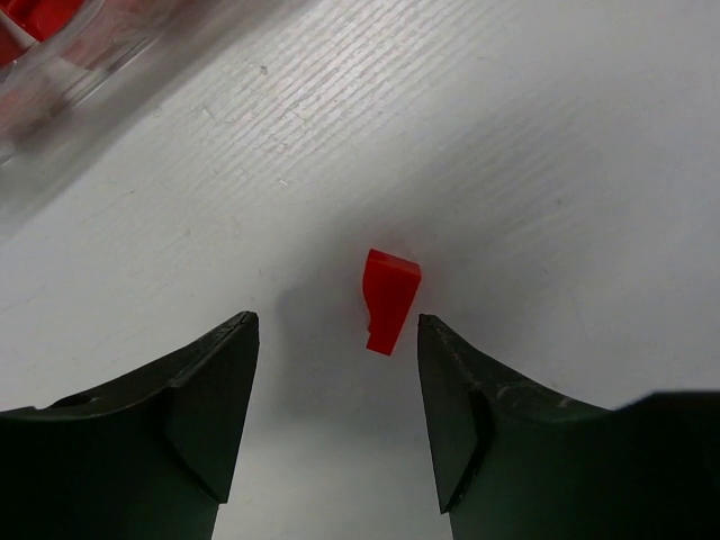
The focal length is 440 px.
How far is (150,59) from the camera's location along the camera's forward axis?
0.150 meters

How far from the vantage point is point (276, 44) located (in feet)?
0.478

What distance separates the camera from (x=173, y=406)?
81 mm

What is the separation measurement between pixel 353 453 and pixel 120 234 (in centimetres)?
13.1

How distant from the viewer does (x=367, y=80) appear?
147 mm

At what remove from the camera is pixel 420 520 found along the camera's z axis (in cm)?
19.9

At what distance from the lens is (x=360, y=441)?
189mm

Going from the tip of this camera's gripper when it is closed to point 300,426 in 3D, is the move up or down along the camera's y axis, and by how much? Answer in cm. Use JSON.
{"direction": "down", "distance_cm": 4.9}

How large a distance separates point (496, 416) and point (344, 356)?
11.4 centimetres

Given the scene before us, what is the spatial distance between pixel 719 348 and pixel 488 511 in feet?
0.485

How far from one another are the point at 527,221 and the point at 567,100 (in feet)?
0.135

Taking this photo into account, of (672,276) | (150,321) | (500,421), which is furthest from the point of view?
(150,321)

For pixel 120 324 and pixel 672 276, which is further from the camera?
pixel 120 324

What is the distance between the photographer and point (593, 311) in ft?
0.537

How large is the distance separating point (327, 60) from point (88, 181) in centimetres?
9.9

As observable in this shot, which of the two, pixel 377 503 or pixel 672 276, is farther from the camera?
pixel 377 503

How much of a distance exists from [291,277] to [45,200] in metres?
0.099

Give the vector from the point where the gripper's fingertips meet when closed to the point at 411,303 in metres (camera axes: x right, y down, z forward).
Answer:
(0.026, -0.007, 0.006)

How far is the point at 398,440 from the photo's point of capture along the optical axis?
0.187m

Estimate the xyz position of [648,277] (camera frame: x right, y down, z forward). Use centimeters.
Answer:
(10.8, 0.1, 15.9)

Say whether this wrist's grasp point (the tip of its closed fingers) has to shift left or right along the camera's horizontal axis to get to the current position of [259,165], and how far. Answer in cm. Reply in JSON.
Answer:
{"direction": "left", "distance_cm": 2.8}

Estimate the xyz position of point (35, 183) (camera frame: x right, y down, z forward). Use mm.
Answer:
(-120, -34, 166)

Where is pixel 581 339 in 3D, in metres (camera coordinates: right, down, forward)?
(0.088, 0.025, 0.167)

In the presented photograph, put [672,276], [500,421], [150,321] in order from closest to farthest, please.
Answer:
[500,421]
[672,276]
[150,321]

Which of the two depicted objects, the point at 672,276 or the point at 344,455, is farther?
the point at 344,455

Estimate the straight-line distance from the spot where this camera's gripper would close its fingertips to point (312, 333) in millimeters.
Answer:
29

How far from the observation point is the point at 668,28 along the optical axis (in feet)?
0.445
